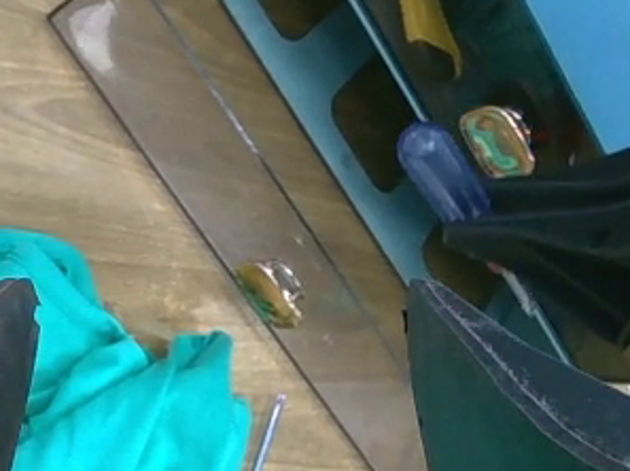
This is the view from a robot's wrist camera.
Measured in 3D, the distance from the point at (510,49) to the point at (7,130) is 9.1 inches.
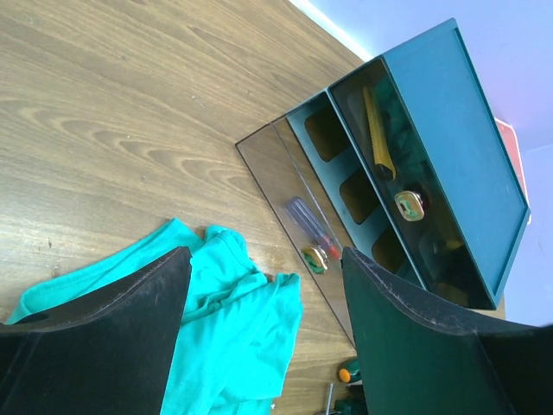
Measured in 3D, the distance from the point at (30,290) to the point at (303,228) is 10.9 inches.
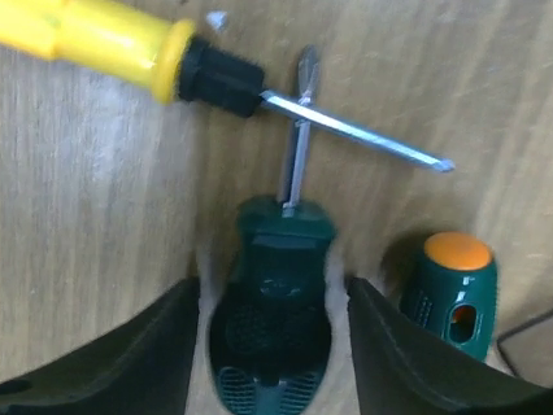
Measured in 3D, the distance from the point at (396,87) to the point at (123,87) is 2.7 inches.
